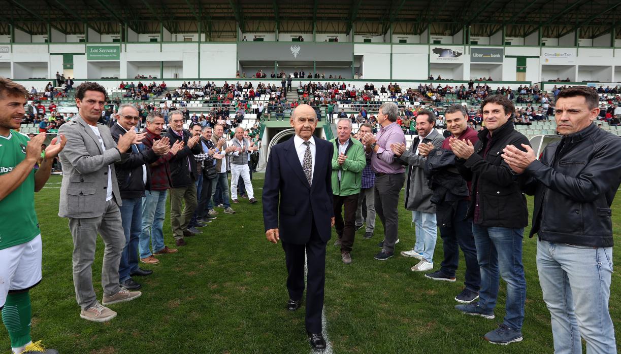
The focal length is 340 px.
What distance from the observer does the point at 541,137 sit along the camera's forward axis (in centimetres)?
2059

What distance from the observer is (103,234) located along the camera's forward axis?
3.50 m

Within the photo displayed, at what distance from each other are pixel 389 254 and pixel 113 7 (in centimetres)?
4123

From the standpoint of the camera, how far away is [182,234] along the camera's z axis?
5910 millimetres

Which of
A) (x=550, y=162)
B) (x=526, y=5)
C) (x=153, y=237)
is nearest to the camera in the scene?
(x=550, y=162)

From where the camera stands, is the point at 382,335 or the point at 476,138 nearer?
the point at 382,335

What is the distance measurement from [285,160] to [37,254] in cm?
202

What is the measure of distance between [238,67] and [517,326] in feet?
122

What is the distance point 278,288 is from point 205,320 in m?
1.02

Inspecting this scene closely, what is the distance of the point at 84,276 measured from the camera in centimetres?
321

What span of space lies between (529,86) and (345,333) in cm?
4150

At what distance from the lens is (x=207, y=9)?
3597 cm

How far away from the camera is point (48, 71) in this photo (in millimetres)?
36438

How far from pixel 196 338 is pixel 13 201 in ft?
5.82

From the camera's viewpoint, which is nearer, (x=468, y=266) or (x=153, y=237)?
(x=468, y=266)

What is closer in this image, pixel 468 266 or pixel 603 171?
pixel 603 171

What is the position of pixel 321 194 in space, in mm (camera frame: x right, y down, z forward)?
(97, 159, 3059)

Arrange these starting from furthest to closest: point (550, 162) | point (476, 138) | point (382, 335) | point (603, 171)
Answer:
point (476, 138) > point (382, 335) > point (550, 162) > point (603, 171)

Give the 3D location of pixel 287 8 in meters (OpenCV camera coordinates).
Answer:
(-2.44, -17.99, 35.91)

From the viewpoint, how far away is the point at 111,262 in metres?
3.60

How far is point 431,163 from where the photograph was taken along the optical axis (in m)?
3.99

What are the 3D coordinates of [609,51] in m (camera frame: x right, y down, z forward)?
(32.98, -13.86, 37.16)

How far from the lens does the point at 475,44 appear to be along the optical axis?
3794cm
